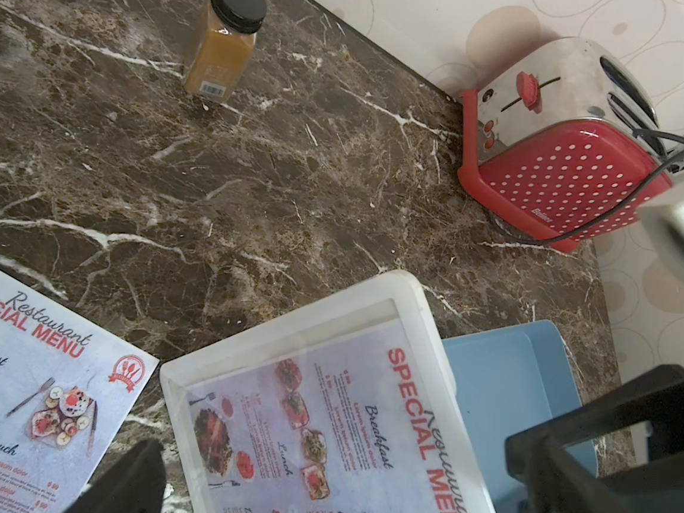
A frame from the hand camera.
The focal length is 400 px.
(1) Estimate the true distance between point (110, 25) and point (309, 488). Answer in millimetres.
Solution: 388 millimetres
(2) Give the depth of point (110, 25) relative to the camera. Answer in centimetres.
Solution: 35.1 centimetres
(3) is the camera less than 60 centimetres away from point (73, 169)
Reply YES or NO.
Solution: YES
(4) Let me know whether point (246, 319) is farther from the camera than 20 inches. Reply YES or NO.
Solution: NO
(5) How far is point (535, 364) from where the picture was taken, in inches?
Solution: 22.1 inches
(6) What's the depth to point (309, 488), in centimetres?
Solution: 21.7 centimetres
